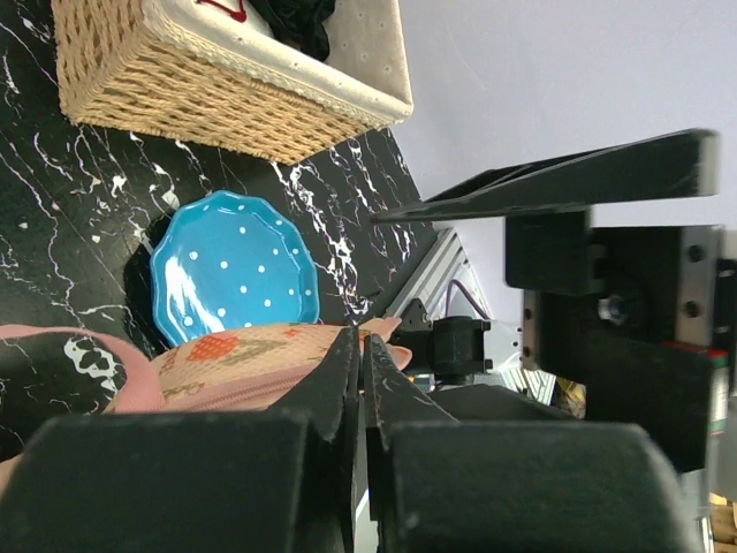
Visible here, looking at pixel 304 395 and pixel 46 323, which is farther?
pixel 46 323

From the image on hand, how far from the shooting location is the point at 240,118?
1.325 ft

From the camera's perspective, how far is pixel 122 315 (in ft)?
1.22

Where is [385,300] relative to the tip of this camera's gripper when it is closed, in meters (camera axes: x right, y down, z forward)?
(0.024, 0.009, 0.515)

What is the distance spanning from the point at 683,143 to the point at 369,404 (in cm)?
13.3

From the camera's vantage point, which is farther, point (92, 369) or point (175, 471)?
point (92, 369)

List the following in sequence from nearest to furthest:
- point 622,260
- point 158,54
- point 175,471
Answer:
point 175,471 < point 622,260 < point 158,54

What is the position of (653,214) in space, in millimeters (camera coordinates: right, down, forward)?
(443, -103, 696)

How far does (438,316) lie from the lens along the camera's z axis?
2.536 feet

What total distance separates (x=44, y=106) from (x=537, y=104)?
0.62 meters

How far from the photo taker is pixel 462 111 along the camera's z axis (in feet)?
2.37

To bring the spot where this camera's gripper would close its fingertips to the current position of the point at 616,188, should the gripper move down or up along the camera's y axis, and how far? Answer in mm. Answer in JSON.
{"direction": "up", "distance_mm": 52}

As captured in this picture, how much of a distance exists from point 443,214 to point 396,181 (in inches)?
22.47

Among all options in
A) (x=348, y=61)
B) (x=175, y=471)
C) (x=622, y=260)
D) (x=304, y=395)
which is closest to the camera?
(x=175, y=471)

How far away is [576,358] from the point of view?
21.1 cm

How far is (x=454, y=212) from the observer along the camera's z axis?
0.18 meters

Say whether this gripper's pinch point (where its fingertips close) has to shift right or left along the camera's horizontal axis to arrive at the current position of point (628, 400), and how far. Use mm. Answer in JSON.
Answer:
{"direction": "right", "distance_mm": 105}

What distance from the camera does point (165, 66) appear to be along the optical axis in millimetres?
310

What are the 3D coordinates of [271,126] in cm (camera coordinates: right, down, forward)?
(-9.6, -14.9, 43.3)

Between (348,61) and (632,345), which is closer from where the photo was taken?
(632,345)

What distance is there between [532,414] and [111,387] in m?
0.32

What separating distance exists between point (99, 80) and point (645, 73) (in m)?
0.64

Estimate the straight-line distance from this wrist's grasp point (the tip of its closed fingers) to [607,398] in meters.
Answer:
0.11

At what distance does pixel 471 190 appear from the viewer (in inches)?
8.45

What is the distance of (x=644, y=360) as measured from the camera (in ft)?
0.56

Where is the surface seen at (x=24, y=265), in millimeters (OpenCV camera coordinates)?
(-251, -11, 323)

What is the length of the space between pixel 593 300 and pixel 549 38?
561mm
